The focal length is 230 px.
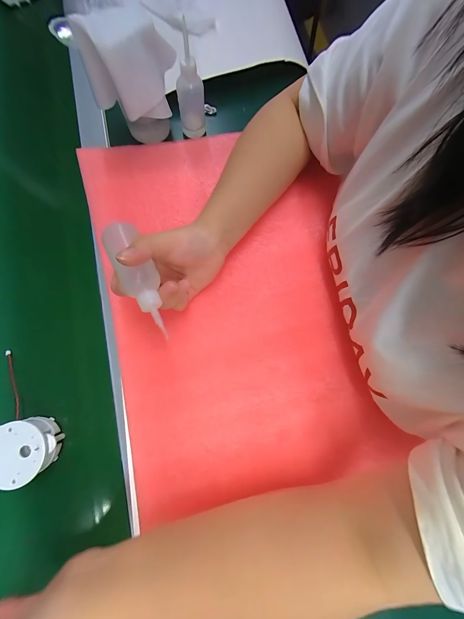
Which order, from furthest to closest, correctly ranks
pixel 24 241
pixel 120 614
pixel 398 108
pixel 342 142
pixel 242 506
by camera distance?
pixel 24 241
pixel 342 142
pixel 242 506
pixel 398 108
pixel 120 614

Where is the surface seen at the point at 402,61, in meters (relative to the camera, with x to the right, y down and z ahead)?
(0.134, -0.195, 0.180)

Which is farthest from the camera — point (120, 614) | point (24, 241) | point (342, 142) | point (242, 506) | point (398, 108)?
point (24, 241)

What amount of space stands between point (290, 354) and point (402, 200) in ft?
0.610

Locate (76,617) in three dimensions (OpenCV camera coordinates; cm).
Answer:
(-10.8, 21.3, 15.8)

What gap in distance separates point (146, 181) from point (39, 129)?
612 millimetres

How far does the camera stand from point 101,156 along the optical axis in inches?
12.33

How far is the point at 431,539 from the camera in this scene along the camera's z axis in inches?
5.61

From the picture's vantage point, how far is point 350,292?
0.255 metres

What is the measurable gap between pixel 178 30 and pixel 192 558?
0.677 meters

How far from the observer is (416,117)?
0.181 meters

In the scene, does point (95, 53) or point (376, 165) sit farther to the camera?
point (95, 53)

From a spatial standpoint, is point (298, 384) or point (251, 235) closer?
point (298, 384)

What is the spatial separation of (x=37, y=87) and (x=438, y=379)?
35.78 inches

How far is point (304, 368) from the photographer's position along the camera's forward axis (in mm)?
280

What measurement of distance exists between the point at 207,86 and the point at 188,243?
28.7 centimetres

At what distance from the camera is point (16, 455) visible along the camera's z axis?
23.5cm

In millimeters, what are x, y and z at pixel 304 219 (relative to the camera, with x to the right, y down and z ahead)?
(103, -128, 324)

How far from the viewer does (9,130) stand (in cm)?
61.6

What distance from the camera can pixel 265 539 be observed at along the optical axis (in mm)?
195

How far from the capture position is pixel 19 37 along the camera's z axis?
1.415 ft

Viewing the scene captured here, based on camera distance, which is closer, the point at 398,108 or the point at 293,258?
the point at 398,108

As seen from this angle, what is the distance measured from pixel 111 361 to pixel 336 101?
1.237 ft
